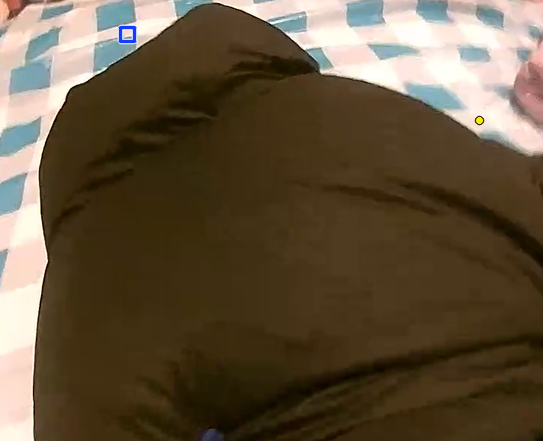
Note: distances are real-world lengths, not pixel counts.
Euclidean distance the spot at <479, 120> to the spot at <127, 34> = 0.47 meters
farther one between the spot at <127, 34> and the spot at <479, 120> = The spot at <127, 34>
